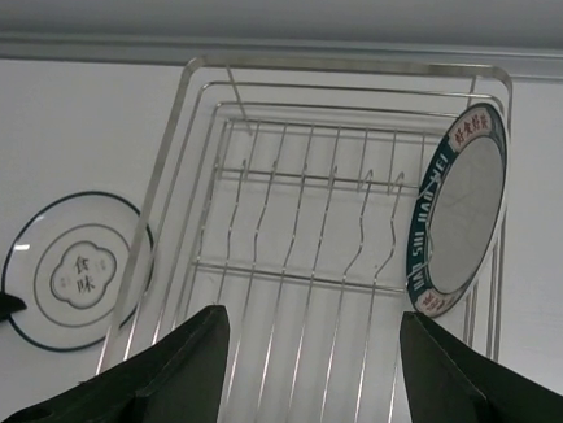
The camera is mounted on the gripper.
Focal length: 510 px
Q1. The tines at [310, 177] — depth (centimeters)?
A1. 56.3 cm.

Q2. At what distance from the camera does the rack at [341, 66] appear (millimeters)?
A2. That's 617 mm.

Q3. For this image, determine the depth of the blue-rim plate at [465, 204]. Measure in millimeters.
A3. Close to 423 mm.

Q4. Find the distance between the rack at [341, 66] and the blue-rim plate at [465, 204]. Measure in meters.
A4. Just about 0.268 m.

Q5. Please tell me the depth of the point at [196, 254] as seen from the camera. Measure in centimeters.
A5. Looks like 55.8 cm.

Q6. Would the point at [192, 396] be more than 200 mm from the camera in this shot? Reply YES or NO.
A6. NO.

